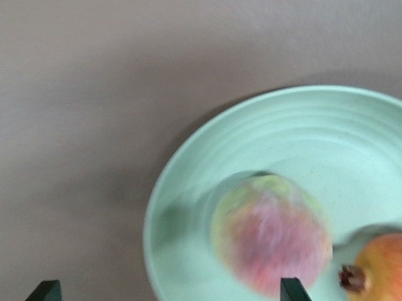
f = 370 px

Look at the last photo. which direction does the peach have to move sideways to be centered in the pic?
left
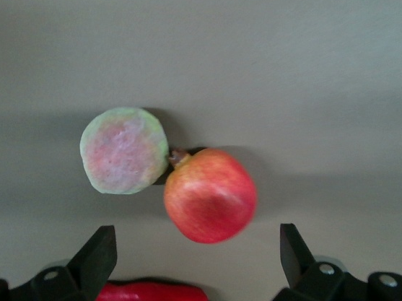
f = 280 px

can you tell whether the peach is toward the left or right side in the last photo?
left
